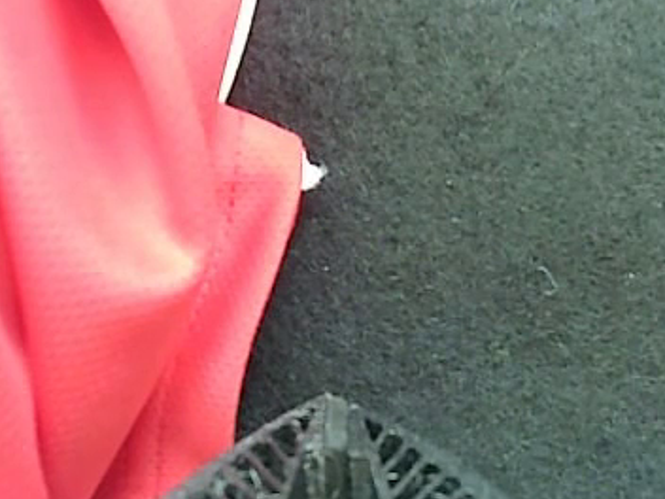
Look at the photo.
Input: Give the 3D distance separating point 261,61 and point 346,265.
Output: 4.3 centimetres
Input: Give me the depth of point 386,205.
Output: 15.8 centimetres
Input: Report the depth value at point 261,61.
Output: 16.8 centimetres
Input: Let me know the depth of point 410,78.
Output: 16.1 centimetres
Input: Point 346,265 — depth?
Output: 15.8 centimetres
